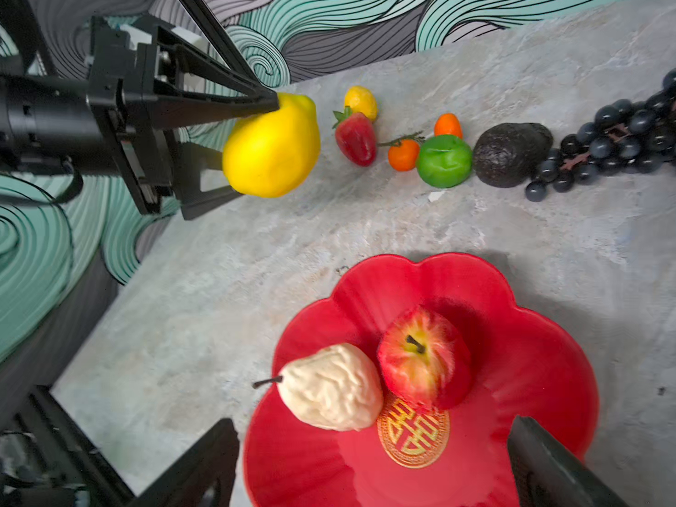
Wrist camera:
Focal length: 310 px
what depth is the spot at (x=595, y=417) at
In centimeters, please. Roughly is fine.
15
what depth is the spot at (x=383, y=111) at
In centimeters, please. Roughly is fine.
50
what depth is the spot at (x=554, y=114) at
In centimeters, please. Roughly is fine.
33
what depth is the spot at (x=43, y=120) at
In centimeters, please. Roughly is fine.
20
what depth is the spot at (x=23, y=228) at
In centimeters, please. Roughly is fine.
57
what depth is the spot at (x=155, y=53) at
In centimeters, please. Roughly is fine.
19
